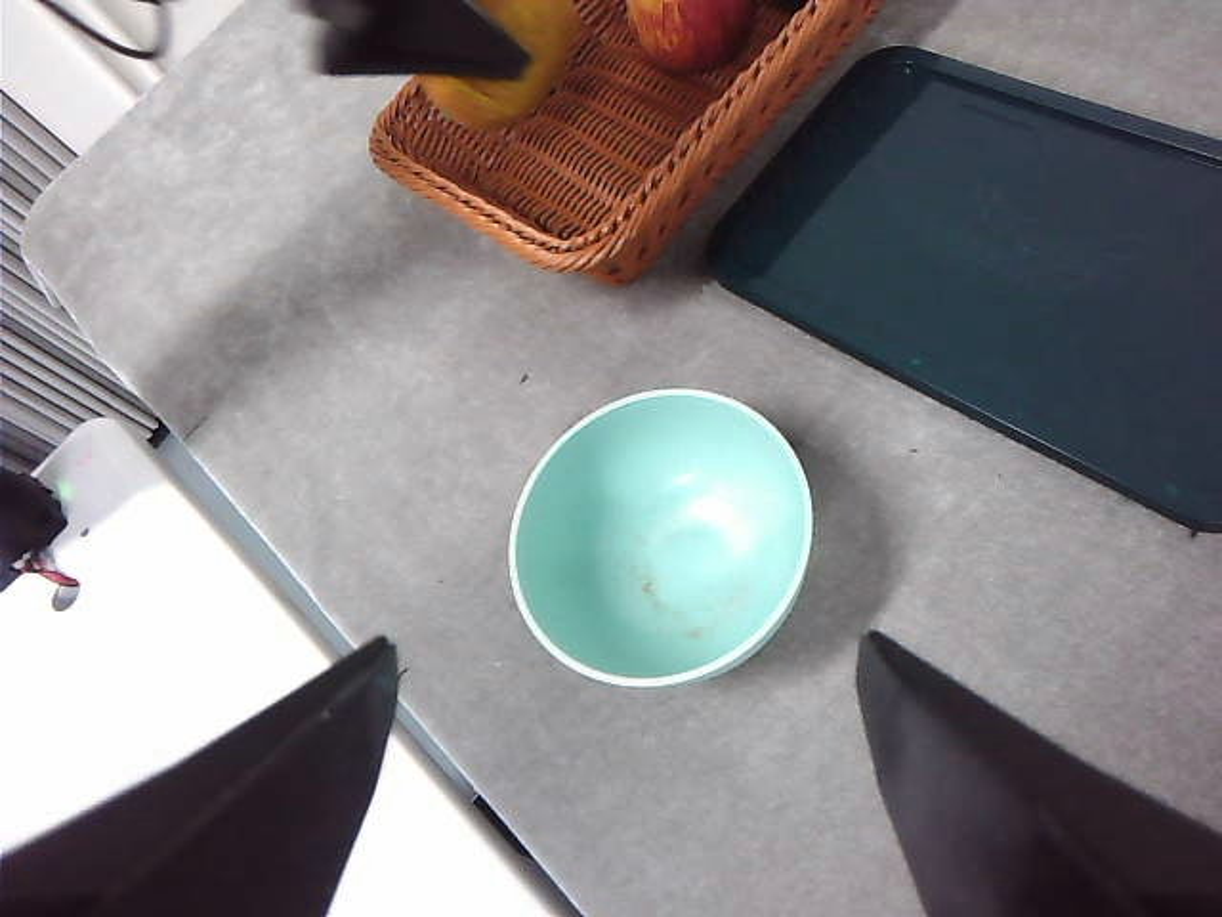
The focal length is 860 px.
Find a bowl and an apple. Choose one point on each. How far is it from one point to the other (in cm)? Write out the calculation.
Bowl: at (663, 530), depth: about 38.4 cm
Apple: at (684, 37), depth: about 44.4 cm
Offset in the image plane: about 24.9 cm
Depth offset = 44.4 - 38.4 = 6.0 cm
Distance = sqrt(offset in the image plane^2 + depth offset^2) = sqrt(24.9^2 + 6.0^2) = 25.6 cm
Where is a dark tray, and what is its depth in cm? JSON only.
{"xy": [1003, 239], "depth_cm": 38.7}
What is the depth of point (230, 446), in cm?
49.7
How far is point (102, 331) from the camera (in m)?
0.583
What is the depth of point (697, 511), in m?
0.383
